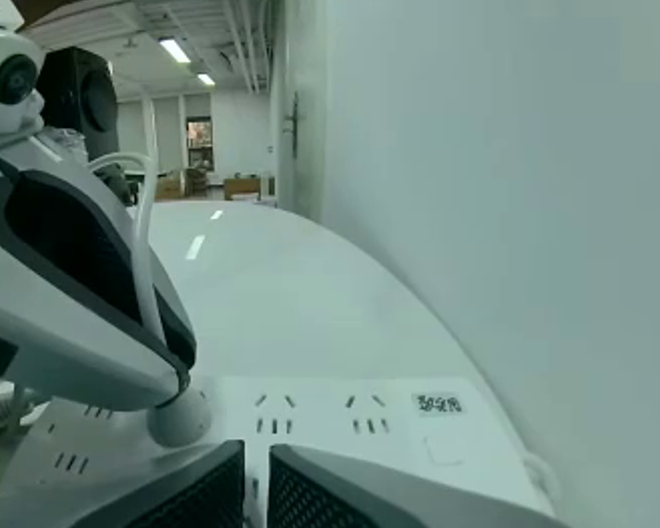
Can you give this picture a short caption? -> Gripper's view over a glossy white surface
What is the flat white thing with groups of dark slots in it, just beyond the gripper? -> It is a white power strip with several sockets.
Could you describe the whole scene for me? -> Two dark gripper fingertips point toward a glossy white surface with a curved edge, beside a plain pale wall. A white and black machine part with a white cable fills the left side. Behind it is an indoor room with bright ceiling lights, pipes overhead and some brown items in the distance.
From this vantage point, how far off is the spot at pixel (243, 185) (mm)? Number only. -> 4099
How far is the spot at (179, 416) from me, looking through this camera (mm)? Number only. -> 107
